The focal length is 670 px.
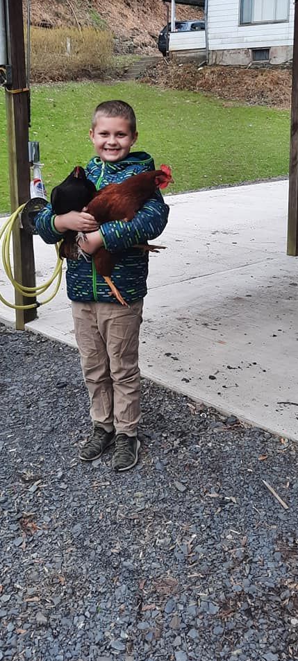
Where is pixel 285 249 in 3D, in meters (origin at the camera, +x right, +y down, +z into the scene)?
(1.29, -0.77, 6.26)

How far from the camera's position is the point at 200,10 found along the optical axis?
34.5 m

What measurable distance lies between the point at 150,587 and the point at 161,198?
4.53ft

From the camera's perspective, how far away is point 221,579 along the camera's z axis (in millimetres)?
2121

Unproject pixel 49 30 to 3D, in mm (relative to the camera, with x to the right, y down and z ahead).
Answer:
(-3099, -9348, 20019)

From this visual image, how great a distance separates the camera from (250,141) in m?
14.5

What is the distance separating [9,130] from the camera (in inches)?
154

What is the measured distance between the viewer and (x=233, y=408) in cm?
315

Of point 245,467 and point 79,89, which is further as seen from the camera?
point 79,89

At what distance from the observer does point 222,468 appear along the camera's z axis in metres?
2.69

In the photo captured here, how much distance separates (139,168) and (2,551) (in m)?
1.42

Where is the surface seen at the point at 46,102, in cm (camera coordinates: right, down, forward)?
(-263, -584, 1657)

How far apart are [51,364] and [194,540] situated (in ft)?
5.46

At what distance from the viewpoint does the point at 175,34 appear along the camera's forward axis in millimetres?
21290

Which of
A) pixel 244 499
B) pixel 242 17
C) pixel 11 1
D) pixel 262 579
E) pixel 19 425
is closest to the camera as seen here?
pixel 262 579

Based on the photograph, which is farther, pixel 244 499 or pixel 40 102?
pixel 40 102

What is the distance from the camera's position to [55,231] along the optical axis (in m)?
2.48

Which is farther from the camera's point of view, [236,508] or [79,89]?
[79,89]

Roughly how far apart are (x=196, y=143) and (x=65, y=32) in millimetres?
8499

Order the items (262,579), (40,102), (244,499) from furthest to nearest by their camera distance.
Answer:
(40,102), (244,499), (262,579)

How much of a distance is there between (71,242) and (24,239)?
175 cm

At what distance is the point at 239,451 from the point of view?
2821 millimetres

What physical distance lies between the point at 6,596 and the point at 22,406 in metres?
1.25
